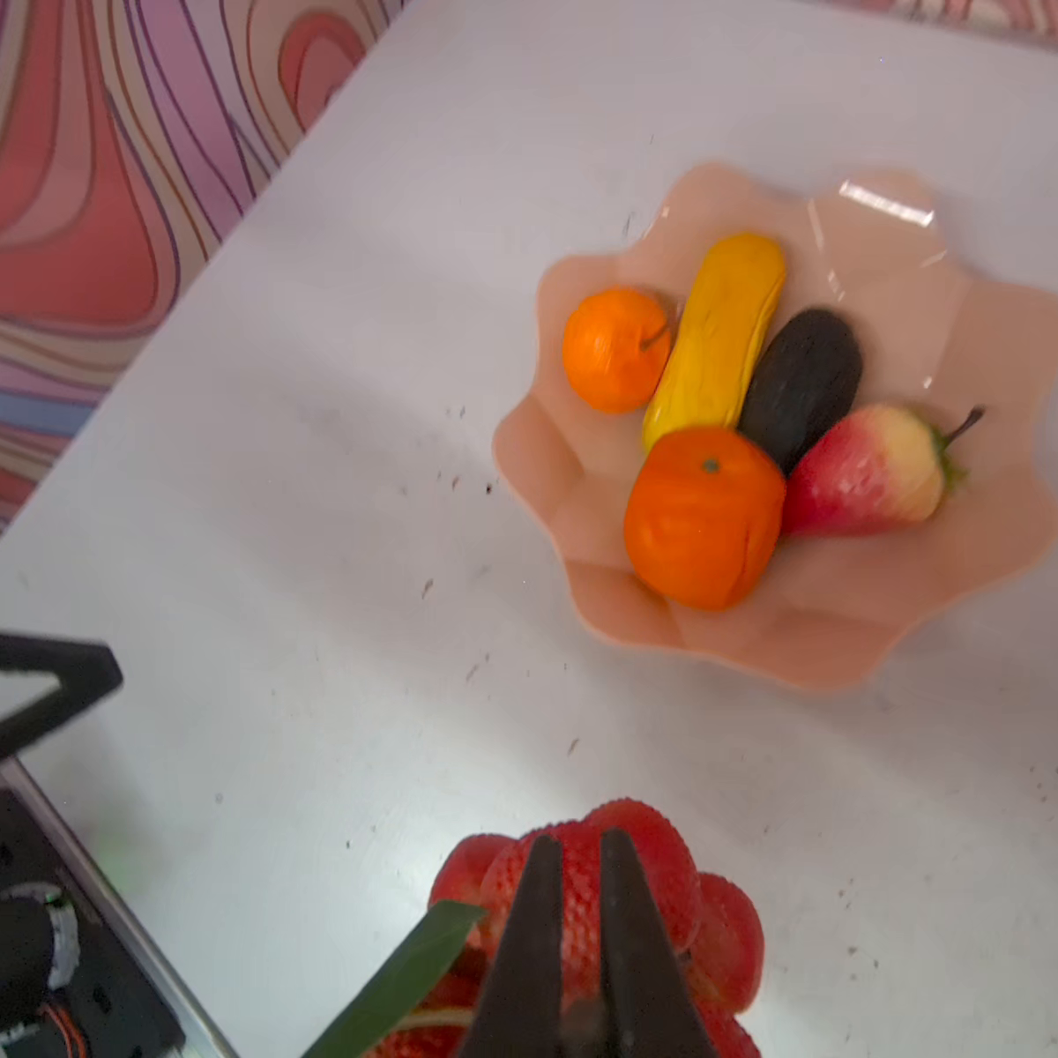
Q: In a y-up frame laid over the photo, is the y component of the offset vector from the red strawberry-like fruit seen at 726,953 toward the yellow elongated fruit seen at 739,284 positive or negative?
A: positive
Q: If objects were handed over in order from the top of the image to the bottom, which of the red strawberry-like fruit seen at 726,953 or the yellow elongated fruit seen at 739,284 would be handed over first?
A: the yellow elongated fruit
